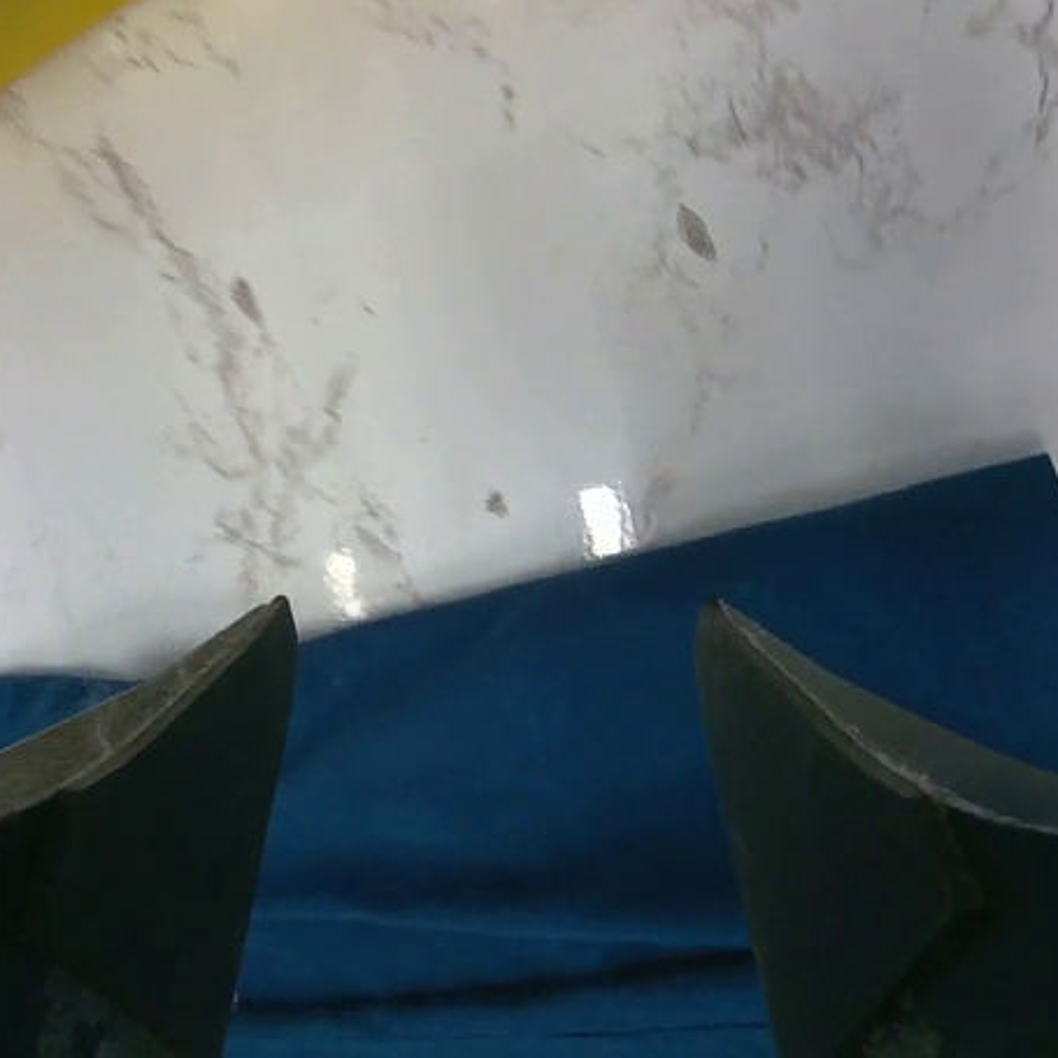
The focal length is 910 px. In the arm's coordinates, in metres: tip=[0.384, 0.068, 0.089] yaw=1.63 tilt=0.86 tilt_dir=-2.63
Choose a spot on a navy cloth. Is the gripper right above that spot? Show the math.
Navy cloth: pixel (496, 873)
Going straight down, the gripper lands at: (637, 556)
Gap right in the picture ≈ -0.040 m
Gap up in the picture ≈ -0.091 m
Picture right, in the arm's axes = (cos(yaw), sin(yaw)) = (cos(1.63), sin(1.63)) = (-0.059, 0.998)
Picture up, in the arm's axes = (-sin(yaw), cos(yaw)) = (-0.998, -0.059)
Move = gap right * picture right + gap up * picture up = -0.040 * (-0.059, 0.998) + (-0.091) * (-0.998, -0.059) = (0.093, -0.035) m
Goal = tip + move = (0.384, 0.068) + (0.093, -0.035) = (0.477, 0.033) m
Distance to move = sqrt(0.093^2 + (-0.035)^2) = 0.099 m
Lined up (within 0.02 m)? 0.099 >= 0.02, so no
